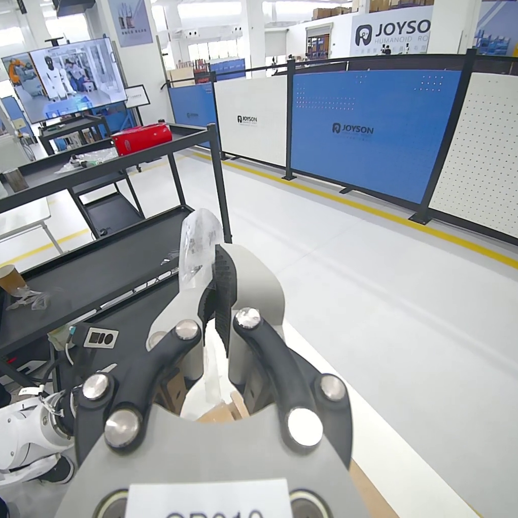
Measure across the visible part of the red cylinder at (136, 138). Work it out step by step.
Physical size ≈ 14.4 cm
Edge pixels: (115, 145), (169, 128)
Apparent size = √((169 - 115)² + (145 - 128)²) = 57 px
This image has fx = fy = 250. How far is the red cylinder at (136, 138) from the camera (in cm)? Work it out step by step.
Depth = focal length × physical size / apparent size = 250 × 14.4 / 57 = 63.2 cm
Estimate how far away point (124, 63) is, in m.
3.076
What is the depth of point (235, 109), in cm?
290.6
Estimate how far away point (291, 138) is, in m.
2.550
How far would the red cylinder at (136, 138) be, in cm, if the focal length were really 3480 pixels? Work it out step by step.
Depth = focal length × physical size / apparent size = 3480 × 14.4 / 57 = 879.2 cm
